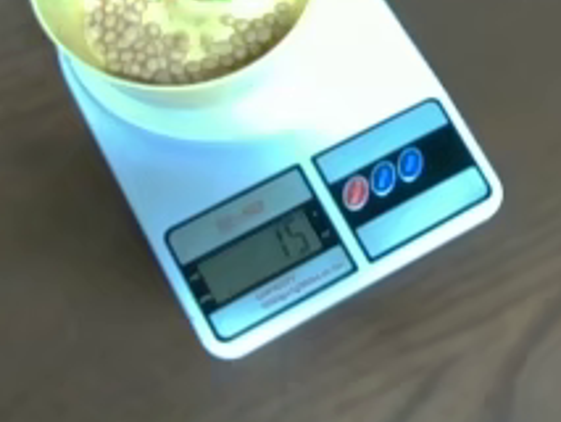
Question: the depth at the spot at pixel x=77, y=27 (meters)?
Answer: It's 0.380 m away.

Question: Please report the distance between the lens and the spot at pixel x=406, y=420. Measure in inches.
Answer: 14.5 in, roughly.

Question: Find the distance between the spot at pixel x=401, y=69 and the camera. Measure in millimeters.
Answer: I'd estimate 403 mm.

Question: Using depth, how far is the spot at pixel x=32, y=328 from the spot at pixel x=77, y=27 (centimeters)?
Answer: Looks like 13.1 cm.

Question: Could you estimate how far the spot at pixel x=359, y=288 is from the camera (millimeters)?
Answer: Maybe 379 mm.

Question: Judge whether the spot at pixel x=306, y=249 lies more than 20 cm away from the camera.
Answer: yes

